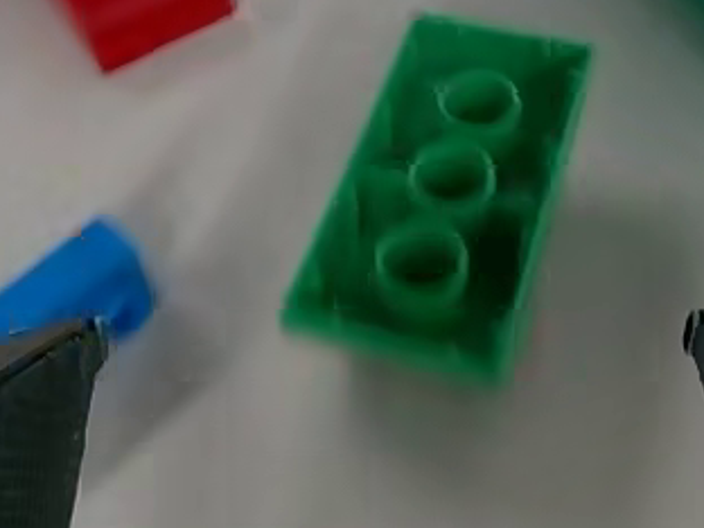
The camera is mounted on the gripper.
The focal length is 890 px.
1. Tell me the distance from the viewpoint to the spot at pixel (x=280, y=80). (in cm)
18.3
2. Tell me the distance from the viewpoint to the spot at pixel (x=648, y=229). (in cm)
15.6
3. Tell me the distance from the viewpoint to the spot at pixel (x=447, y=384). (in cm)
14.6
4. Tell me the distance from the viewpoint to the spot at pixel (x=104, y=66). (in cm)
18.3
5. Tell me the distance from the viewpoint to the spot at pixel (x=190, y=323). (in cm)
15.7
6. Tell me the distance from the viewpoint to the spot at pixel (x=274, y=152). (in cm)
17.4
